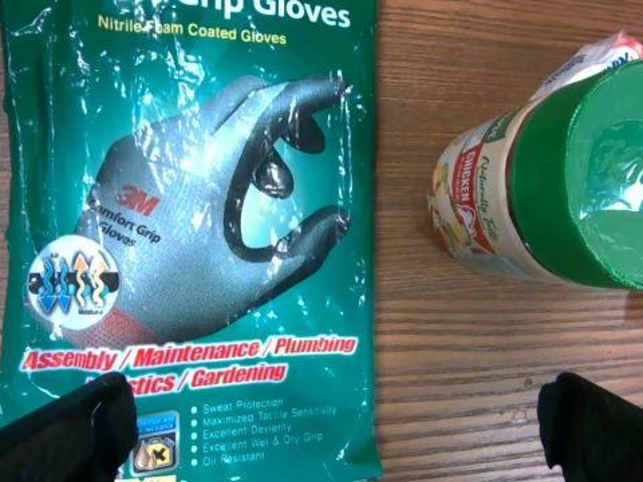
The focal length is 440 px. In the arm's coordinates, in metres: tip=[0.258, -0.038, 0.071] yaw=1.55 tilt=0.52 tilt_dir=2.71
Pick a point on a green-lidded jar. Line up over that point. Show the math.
Green-lidded jar: at (603, 194)
Spot straight below the gripper: (298, 333)
Gap right in the image ≈ 0.074 m
Gap up in the image ≈ 0.048 m
Image right, in the arm's axes = (cos(yaw), sin(yaw)) = (cos(1.55), sin(1.55)) = (0.021, 1.000)
Image up, in the arm's axes = (-sin(yaw), cos(yaw)) = (-1.000, 0.021)
Move = gap right * image right + gap up * image up = 0.074 * (0.021, 1.000) + 0.048 * (-1.000, 0.021) = (-0.046, 0.075) m
New position = tip + move = (0.258, -0.038) + (-0.046, 0.075) = (0.212, 0.037) m
Length of the move = sqrt((-0.046)^2 + 0.075^2) = 0.088 m
Lined up before the move (within 0.02 m)? 0.088 >= 0.02, so no
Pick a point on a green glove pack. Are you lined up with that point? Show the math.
Green glove pack: at (189, 106)
Spot straight below the gripper: (298, 333)
Gap right in the image ≈ -0.041 m
Gap up in the image ≈ 0.083 m
Image right, in the arm's axes = (cos(yaw), sin(yaw)) = (cos(1.55), sin(1.55)) = (0.021, 1.000)
Image up, in the arm's axes = (-sin(yaw), cos(yaw)) = (-1.000, 0.021)
Move = gap right * image right + gap up * image up = -0.041 * (0.021, 1.000) + 0.083 * (-1.000, 0.021) = (-0.084, -0.039) m
New position = tip + move = (0.258, -0.038) + (-0.084, -0.039) = (0.174, -0.077) m
Length of the move = sqrt((-0.084)^2 + (-0.039)^2) = 0.093 m
Lined up (within 0.02 m)? 0.093 >= 0.02, so no
